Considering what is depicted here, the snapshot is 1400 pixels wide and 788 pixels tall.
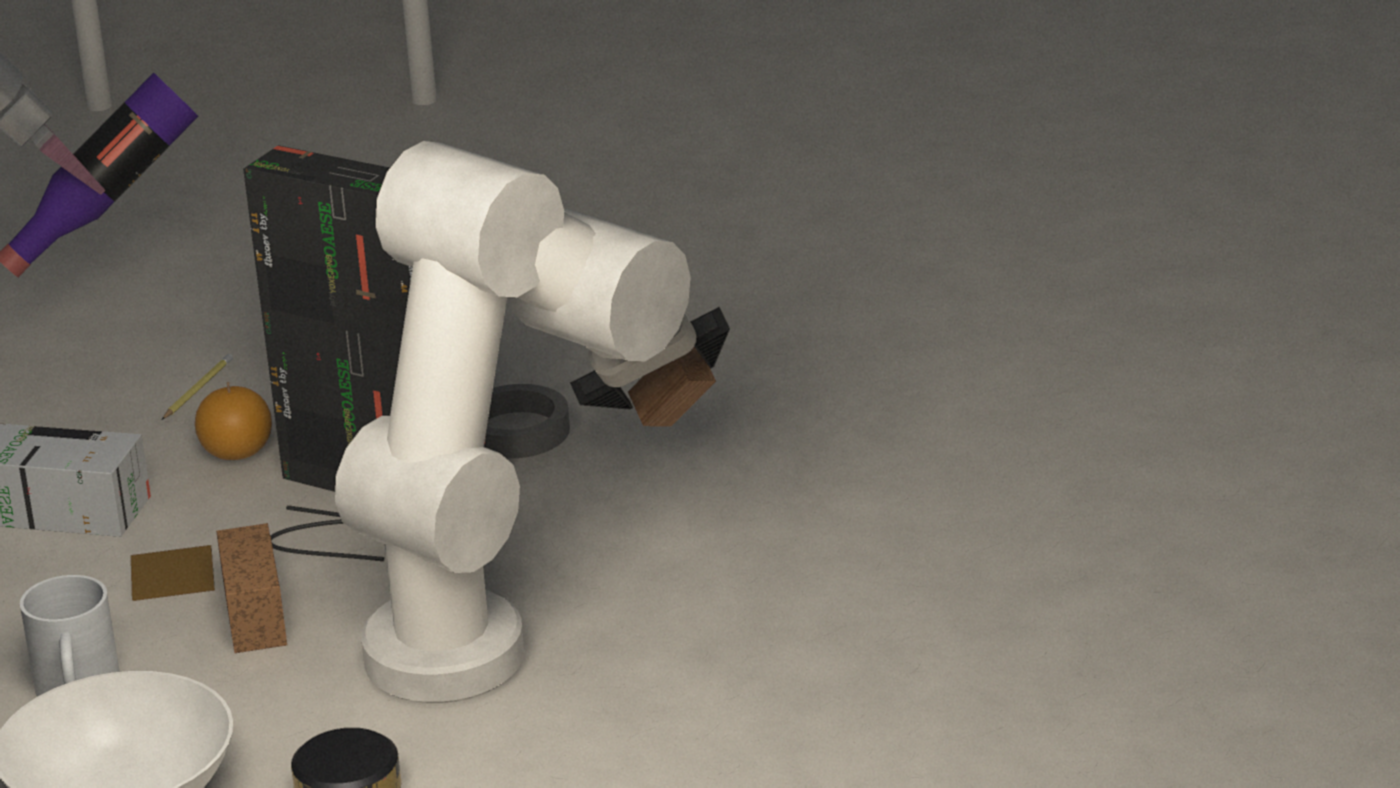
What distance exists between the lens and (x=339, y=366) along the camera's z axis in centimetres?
301.8

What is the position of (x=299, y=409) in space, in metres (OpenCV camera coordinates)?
(-0.365, 0.014, 3.068)

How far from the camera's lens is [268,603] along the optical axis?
2.847 m

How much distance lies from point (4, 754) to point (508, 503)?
0.448 m

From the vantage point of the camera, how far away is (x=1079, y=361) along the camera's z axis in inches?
127.63

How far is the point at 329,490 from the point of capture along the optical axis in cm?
309.7

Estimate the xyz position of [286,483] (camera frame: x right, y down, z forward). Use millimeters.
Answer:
(-382, 83, 3113)

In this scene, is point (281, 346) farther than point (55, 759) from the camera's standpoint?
Yes

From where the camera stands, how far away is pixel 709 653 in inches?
111.30

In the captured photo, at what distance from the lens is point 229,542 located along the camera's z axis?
2.909m

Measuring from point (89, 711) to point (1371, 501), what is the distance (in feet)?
3.711

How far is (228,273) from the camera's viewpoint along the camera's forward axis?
11.490ft

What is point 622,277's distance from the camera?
2700mm

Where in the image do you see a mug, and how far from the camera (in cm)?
(68,631), 276.8 cm

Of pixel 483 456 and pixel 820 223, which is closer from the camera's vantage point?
pixel 483 456

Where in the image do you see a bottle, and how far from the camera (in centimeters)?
(108, 166), 319.9 centimeters

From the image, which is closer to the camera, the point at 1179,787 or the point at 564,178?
the point at 1179,787

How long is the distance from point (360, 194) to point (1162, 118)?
114.9 centimetres

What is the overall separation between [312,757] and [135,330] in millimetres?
859
